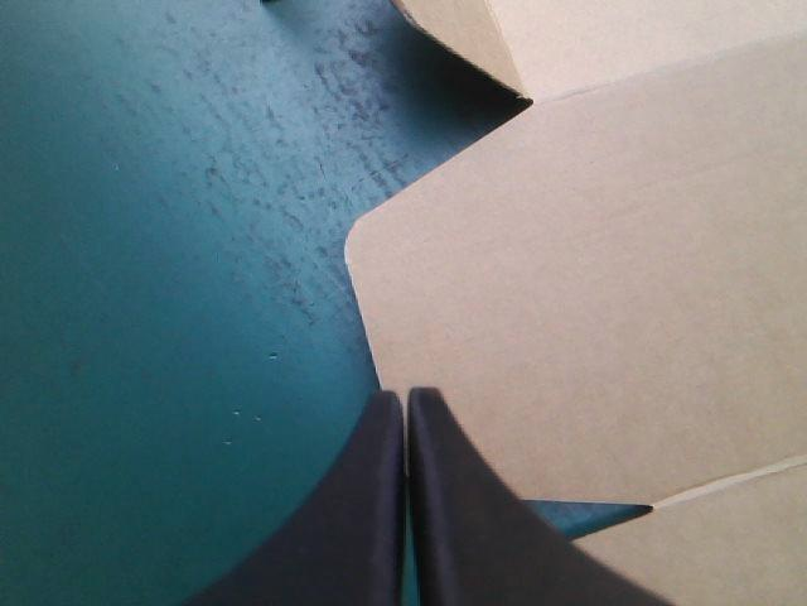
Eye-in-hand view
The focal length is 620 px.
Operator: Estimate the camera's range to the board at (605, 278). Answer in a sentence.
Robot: That's 28.4 cm.
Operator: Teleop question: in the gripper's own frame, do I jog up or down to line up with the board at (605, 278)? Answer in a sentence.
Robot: Move down.
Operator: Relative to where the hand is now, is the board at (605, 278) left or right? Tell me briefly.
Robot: From what I can see, right.
